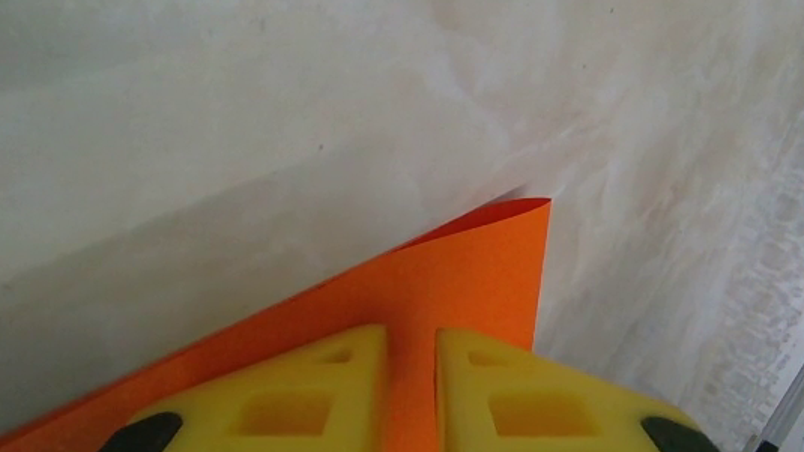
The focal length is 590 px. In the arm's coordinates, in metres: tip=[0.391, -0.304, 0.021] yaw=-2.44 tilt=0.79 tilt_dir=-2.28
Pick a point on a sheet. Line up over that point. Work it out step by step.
Sheet: at (460, 271)
Spot straight below the gripper: (397, 347)
Offset right in the picture ≈ 0.014 m
Offset up in the picture ≈ 0.009 m
Picture right, in the arm's axes = (cos(yaw), sin(yaw)) = (cos(-2.44), sin(-2.44)) = (-0.764, -0.645)
Picture up, in the arm's axes = (-sin(yaw), cos(yaw)) = (0.645, -0.764)
Move = offset right × picture right + offset up × picture up = 0.014 × (-0.764, -0.645) + 0.009 × (0.645, -0.764) = (-0.005, -0.016) m
New position = tip + move = (0.391, -0.304) + (-0.005, -0.016) = (0.386, -0.320) m
Distance to move = √((-0.005)² + (-0.016)²) = 0.017 m
Lined up before moving (within 0.02 m)? 0.017 < 0.02, so yes
